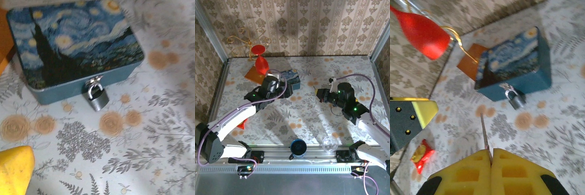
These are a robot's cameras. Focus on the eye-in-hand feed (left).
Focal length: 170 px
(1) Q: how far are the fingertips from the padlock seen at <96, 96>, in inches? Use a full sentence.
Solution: The Euclidean distance from the gripper fingertips to the padlock seen at <96, 96> is 7.1 inches.
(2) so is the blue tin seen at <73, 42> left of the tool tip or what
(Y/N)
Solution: Y.
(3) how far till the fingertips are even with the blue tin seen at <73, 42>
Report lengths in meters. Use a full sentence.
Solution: Looking down the gripper's axis, the fingertips are behind the blue tin seen at <73, 42> by 0.176 meters.
